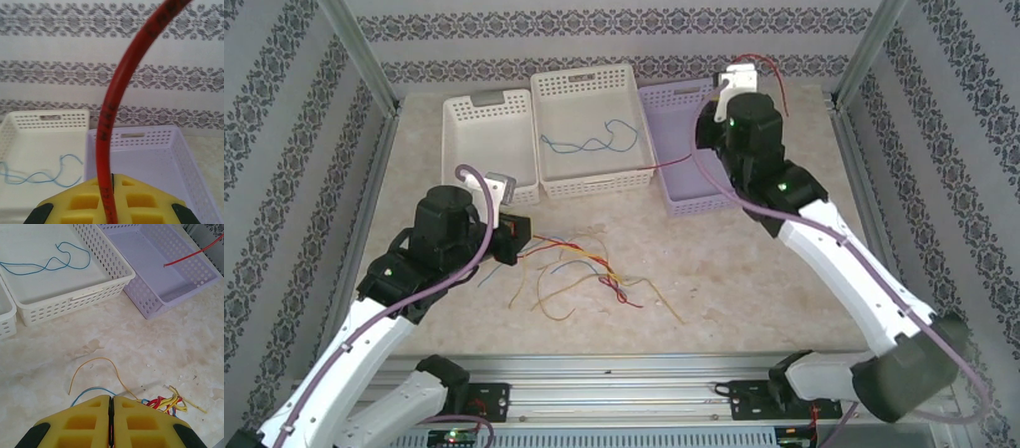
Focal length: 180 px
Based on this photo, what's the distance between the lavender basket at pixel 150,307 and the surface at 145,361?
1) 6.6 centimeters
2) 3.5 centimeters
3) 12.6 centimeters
3
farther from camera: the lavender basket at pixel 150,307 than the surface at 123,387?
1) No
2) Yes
2
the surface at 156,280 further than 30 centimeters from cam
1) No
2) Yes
2
